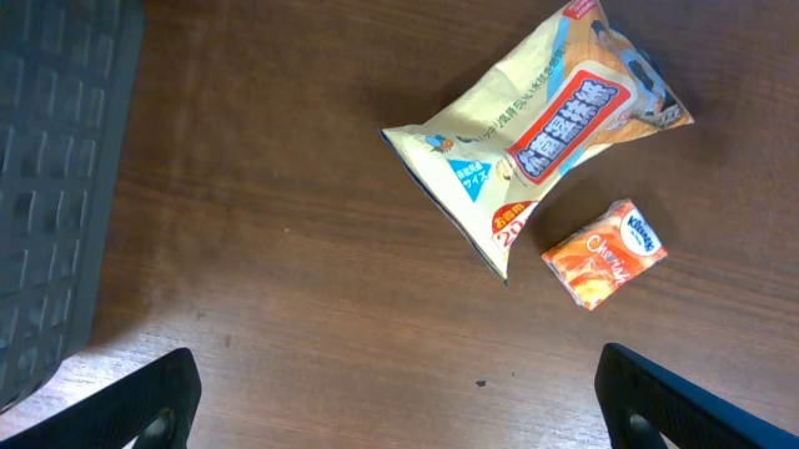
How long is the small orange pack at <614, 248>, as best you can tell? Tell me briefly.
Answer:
Somewhere around 7.4 cm.
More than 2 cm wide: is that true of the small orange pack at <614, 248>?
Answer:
yes
